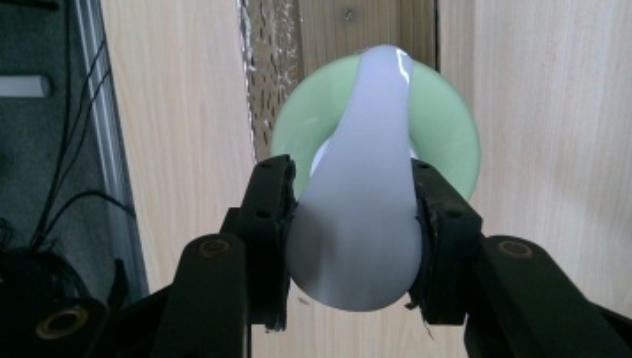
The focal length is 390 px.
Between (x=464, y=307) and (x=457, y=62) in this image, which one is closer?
(x=464, y=307)

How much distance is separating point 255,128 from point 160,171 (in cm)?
15.0

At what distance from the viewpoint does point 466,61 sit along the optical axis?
34.2 centimetres

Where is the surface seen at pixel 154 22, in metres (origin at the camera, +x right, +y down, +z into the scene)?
(-0.175, -0.170, 0.407)

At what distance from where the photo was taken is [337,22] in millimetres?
356

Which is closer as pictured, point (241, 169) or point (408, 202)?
point (408, 202)

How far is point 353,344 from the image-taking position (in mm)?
459

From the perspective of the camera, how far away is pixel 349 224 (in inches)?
3.43

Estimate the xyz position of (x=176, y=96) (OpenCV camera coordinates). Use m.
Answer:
(-0.158, -0.093, 0.426)

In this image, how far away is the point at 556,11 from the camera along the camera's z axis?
314 mm

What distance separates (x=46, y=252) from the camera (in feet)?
4.764

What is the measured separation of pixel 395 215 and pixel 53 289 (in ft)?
5.755

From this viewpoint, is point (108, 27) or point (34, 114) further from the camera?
point (34, 114)

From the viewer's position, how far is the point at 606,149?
33.4cm

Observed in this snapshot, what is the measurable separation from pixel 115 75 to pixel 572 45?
0.462 meters

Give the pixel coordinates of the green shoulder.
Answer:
(454, 133)

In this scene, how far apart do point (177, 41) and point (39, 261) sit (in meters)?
1.420

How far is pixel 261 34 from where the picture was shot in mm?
375
